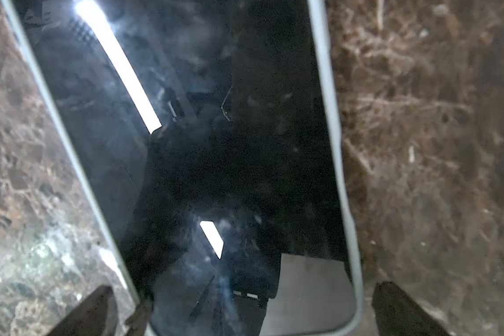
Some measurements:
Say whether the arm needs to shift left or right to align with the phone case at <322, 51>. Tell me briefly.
Easy: right.

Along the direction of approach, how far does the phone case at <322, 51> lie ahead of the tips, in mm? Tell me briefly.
About 9 mm, forward only.

